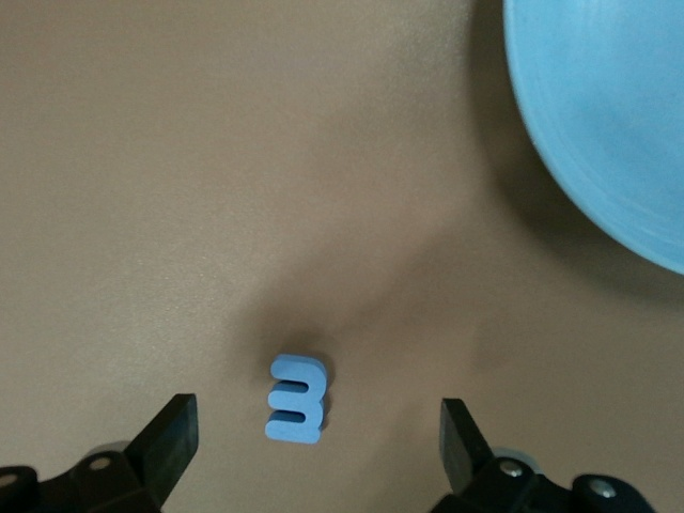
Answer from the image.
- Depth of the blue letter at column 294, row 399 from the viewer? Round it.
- Looking through the camera, the blue letter at column 294, row 399 is about 0.18 meters away.
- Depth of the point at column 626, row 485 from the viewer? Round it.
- Looking through the camera, the point at column 626, row 485 is about 0.10 meters away.
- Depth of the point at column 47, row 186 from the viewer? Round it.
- Looking through the camera, the point at column 47, row 186 is about 0.17 meters away.
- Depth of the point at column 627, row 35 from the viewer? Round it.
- Looking through the camera, the point at column 627, row 35 is about 0.15 meters away.
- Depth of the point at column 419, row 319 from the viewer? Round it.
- Looking through the camera, the point at column 419, row 319 is about 0.18 meters away.
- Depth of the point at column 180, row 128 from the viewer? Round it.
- Looking through the camera, the point at column 180, row 128 is about 0.17 meters away.
